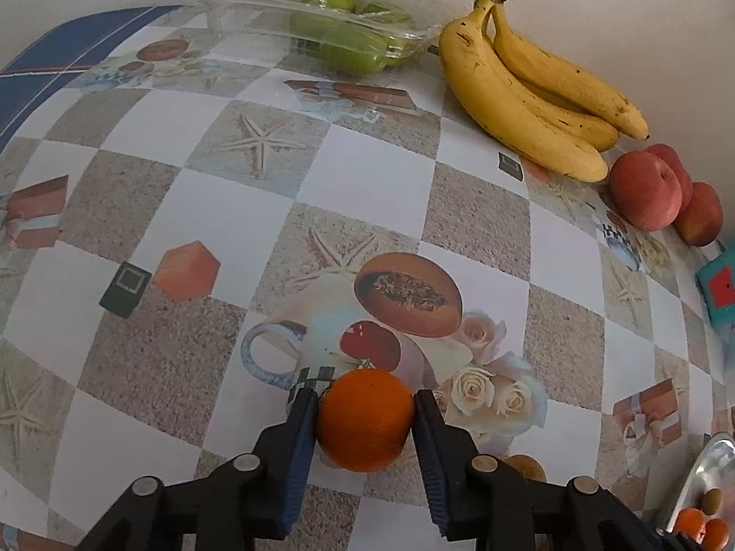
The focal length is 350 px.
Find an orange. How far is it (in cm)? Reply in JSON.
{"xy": [365, 414], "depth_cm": 10.2}
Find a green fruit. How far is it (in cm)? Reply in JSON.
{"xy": [353, 50], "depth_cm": 19.1}
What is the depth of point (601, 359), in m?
0.171
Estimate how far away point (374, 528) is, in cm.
12.0
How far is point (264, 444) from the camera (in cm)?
8.4
